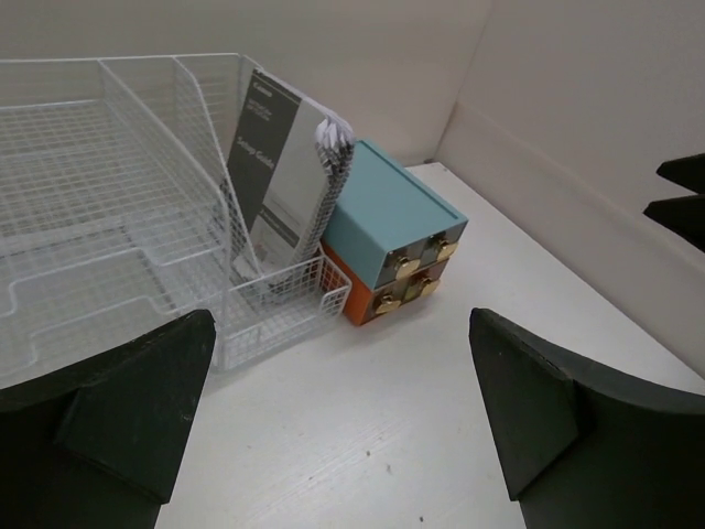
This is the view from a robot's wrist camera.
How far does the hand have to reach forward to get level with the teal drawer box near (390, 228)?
Along the tool axis, the teal drawer box sits beyond the tool tip by 11.8 inches.
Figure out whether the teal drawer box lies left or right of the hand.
To center on the teal drawer box, the arm must translate right.
